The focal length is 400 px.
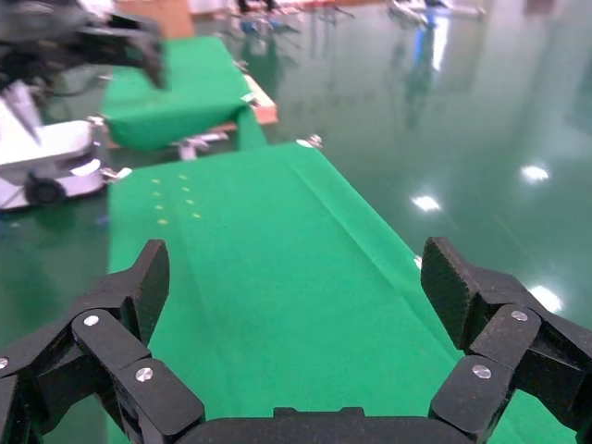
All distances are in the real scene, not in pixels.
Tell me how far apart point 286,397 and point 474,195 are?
1373 millimetres

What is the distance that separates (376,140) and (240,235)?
1.420 meters

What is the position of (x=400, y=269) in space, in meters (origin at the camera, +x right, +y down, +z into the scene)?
(0.175, 0.081, 0.696)

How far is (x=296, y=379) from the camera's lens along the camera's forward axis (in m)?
0.541

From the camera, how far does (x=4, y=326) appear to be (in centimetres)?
116.7

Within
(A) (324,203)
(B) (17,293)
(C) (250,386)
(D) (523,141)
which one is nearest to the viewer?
(C) (250,386)

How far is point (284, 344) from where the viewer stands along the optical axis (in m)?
0.587

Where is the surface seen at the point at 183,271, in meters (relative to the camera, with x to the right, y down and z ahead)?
(-0.202, 0.089, 0.713)

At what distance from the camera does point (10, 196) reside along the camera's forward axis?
156.5 cm

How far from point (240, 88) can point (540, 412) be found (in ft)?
4.002

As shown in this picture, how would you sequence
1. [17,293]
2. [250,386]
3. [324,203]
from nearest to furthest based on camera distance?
[250,386], [324,203], [17,293]

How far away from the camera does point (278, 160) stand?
100.9cm

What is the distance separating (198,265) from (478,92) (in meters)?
2.261

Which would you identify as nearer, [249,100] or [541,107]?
[249,100]

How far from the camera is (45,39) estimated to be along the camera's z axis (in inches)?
10.29

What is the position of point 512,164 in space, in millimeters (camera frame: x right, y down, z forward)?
(942, -252, 1813)

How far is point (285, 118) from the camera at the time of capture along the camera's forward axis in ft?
7.511

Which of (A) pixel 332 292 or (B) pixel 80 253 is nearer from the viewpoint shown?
(A) pixel 332 292

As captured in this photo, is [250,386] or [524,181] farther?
[524,181]

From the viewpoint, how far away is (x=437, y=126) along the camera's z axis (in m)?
2.122

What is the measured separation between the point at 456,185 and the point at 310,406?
1.418m

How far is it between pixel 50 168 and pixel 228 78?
838mm

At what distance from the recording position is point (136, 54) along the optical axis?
0.842ft
